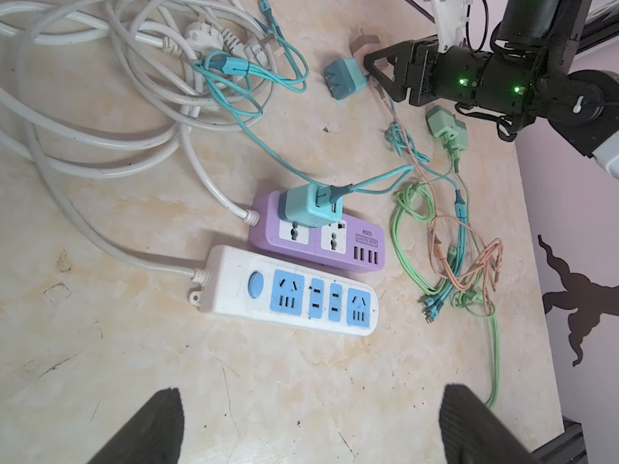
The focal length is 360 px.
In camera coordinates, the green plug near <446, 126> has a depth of 55.3 centimetres.
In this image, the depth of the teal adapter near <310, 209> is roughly 29.8 centimetres.
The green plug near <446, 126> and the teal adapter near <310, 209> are 36.0 centimetres apart.
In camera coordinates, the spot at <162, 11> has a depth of 31.2 centimetres.
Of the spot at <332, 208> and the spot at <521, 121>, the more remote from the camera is the spot at <521, 121>.
